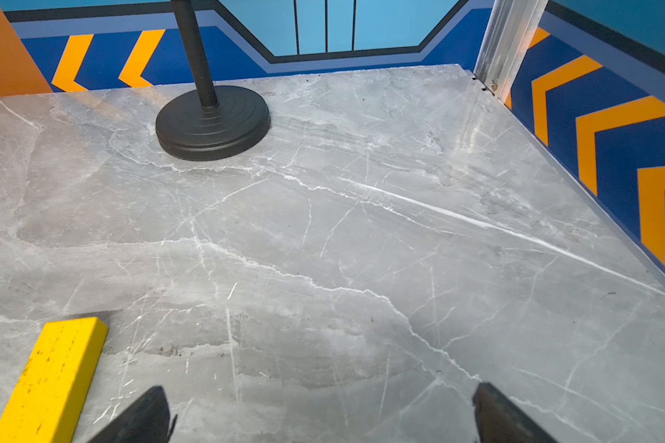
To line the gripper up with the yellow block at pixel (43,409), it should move 136 millimeters to the left and 53 millimeters down.
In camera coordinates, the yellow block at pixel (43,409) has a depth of 149 millimeters.
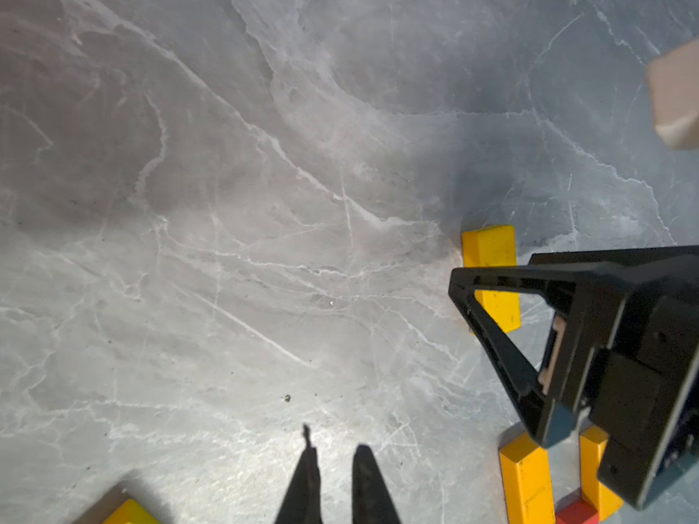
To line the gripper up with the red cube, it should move 178 millimeters to the right and 206 millimeters down.
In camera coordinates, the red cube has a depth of 283 millimeters.
